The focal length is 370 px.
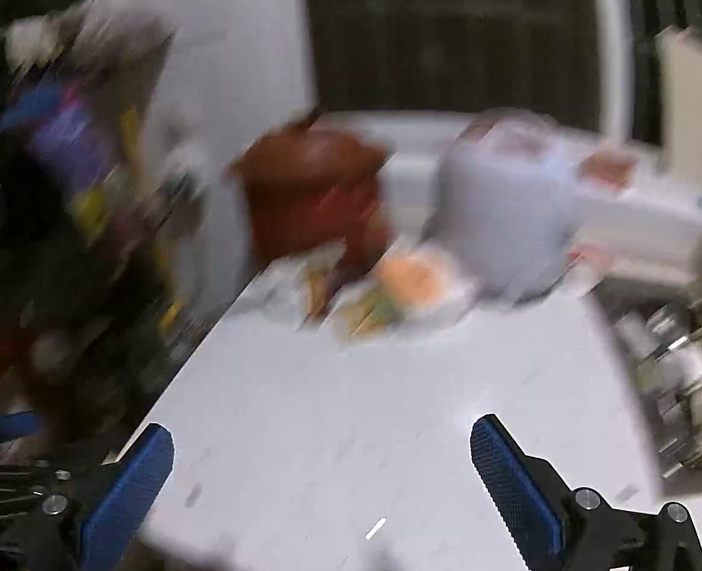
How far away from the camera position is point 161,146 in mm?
675

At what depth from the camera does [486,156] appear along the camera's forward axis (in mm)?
402

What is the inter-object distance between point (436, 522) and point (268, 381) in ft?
0.726

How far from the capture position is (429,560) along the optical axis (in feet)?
0.675

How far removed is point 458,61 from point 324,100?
285 millimetres

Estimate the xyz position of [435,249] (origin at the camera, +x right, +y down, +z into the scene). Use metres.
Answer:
(0.116, -0.050, 0.499)

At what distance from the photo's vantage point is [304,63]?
642 millimetres

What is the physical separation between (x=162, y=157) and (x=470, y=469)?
781 mm

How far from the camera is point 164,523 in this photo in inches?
8.98

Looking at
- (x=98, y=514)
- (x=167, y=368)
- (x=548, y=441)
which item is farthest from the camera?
(x=167, y=368)

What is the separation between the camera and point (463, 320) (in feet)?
1.479

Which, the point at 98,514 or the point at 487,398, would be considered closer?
the point at 98,514

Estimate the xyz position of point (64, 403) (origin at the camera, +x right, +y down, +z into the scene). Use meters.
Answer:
(-0.764, 0.300, 0.736)

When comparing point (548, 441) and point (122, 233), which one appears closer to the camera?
point (548, 441)

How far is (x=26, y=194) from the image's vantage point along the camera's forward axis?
360 millimetres

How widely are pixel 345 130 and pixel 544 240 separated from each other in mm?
296

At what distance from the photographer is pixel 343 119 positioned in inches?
27.75

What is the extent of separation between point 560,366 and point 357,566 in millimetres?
304

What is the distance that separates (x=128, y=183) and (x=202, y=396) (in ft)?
1.709

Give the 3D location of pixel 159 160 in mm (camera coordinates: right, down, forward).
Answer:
(-403, -279, 693)

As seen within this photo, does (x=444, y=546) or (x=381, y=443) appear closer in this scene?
(x=444, y=546)

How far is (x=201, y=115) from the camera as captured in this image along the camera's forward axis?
0.630 metres

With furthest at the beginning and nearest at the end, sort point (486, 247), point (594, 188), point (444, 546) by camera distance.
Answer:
point (594, 188) > point (486, 247) > point (444, 546)
